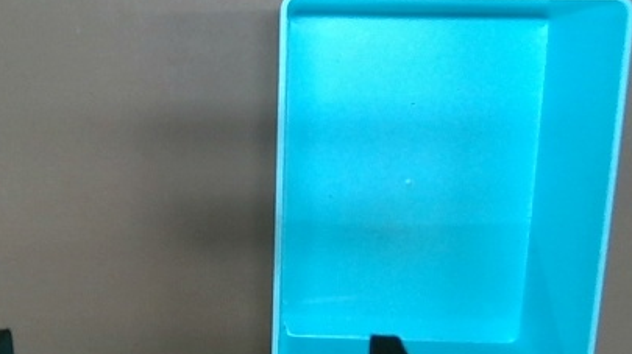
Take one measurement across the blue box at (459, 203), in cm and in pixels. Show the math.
Physical size ≈ 25.7 cm
Edges: (276, 198), (610, 208)
Size in the image = √((610 − 276)² + (208 − 198)²) = 334 px
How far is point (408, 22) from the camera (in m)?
0.511
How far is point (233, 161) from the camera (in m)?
0.536
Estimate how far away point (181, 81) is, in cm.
52.6
